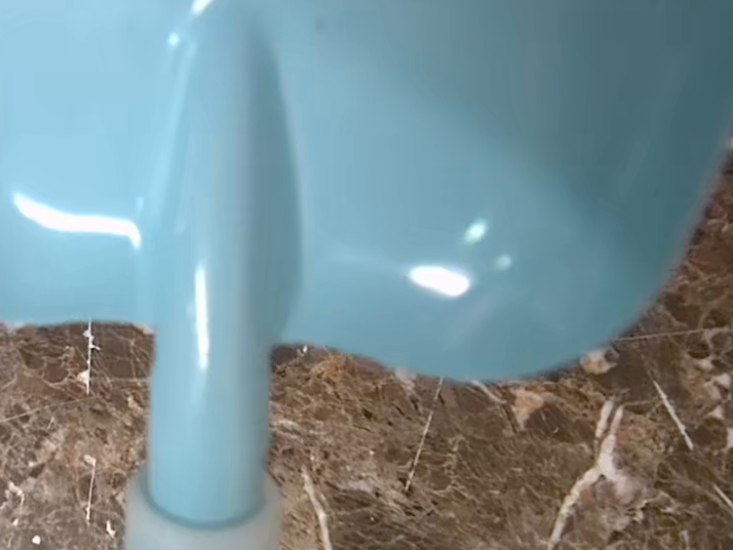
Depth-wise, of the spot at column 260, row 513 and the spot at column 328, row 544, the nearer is the spot at column 260, row 513.
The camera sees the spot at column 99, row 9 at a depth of 6 centimetres.
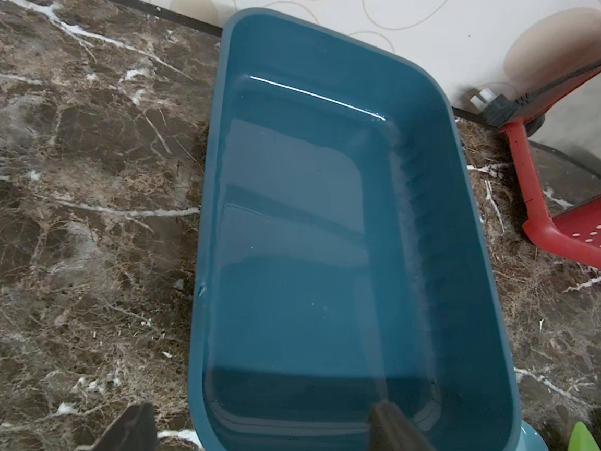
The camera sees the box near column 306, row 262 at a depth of 32 centimetres.
